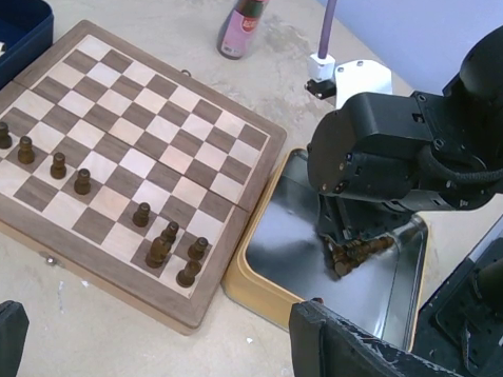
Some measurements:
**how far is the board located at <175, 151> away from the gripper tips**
36.1 cm

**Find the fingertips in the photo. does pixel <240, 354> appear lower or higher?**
lower

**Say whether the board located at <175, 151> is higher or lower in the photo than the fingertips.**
higher

